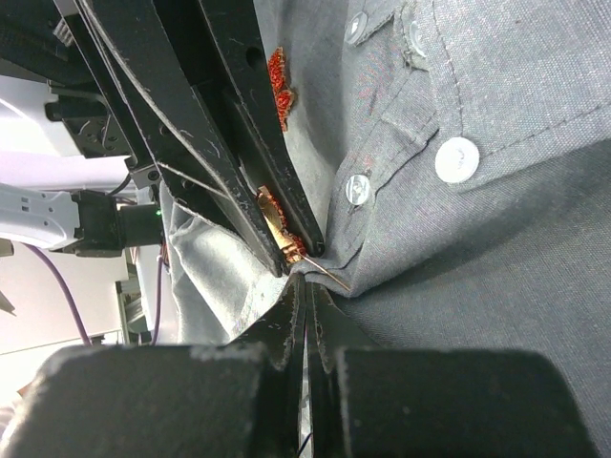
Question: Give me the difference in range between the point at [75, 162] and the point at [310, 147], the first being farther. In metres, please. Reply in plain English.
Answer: From the viewpoint, the point at [75, 162] is farther than the point at [310, 147] by approximately 0.593 meters.

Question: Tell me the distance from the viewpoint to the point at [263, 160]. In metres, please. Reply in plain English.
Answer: As far as I can tell, the point at [263, 160] is 0.148 meters from the camera.

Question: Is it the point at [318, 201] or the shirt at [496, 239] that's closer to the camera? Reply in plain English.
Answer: From the camera's viewpoint, the closer of the point at [318, 201] and the shirt at [496, 239] is the shirt at [496, 239].

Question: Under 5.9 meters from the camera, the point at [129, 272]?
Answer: Yes

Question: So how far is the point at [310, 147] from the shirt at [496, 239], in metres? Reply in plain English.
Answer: Between the point at [310, 147] and the shirt at [496, 239], the distance is 0.112 meters.

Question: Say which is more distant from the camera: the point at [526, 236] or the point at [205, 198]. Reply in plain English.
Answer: Of the point at [526, 236] and the point at [205, 198], the one with the larger depth is the point at [205, 198].

